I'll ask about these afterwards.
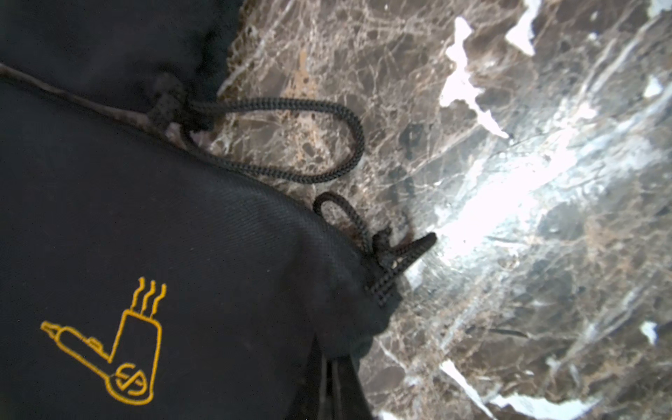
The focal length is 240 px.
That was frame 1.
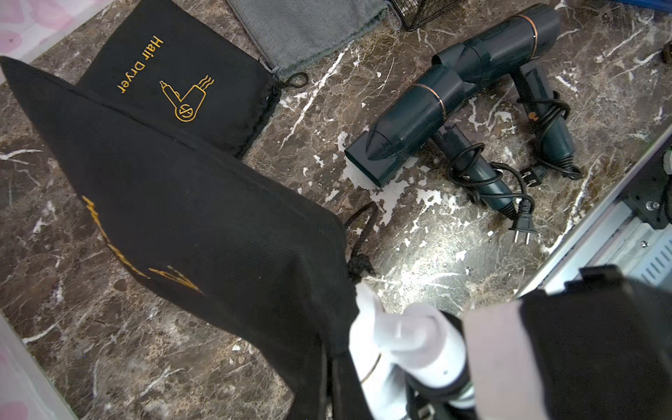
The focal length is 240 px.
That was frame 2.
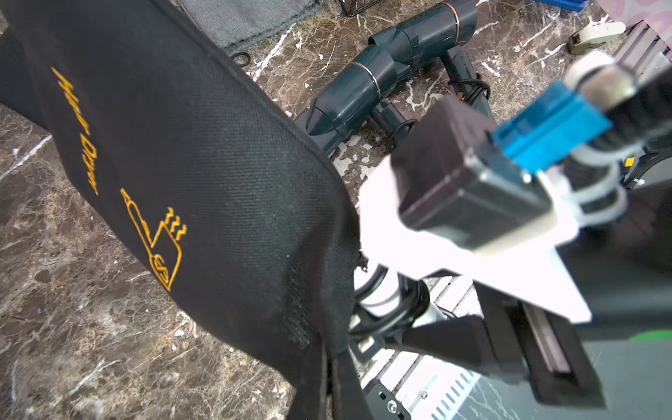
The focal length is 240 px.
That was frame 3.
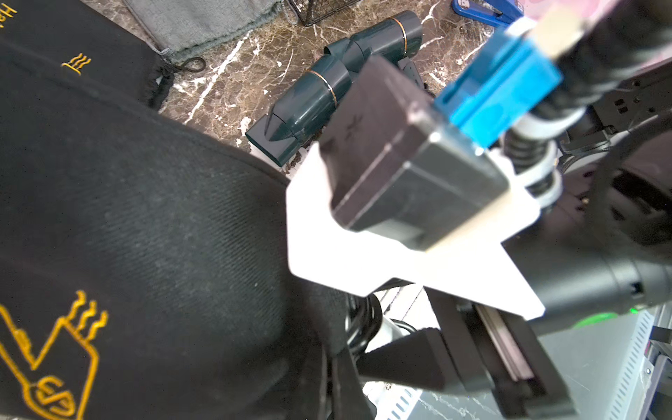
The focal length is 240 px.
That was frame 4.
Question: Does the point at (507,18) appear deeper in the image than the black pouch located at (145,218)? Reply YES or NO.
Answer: YES

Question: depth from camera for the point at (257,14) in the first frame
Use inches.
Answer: 3.4 in

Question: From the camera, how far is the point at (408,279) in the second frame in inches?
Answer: 13.0 in

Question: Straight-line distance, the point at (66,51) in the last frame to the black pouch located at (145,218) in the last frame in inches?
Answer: 16.0 in

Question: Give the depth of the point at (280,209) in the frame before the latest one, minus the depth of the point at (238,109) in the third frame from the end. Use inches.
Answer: -9.4 in

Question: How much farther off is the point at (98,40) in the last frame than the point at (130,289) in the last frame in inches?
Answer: 9.1 in

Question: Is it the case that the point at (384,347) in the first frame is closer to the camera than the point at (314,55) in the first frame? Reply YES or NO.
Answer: NO

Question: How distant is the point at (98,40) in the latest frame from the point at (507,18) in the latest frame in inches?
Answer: 28.3 in

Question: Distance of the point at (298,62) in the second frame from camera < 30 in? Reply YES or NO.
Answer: YES

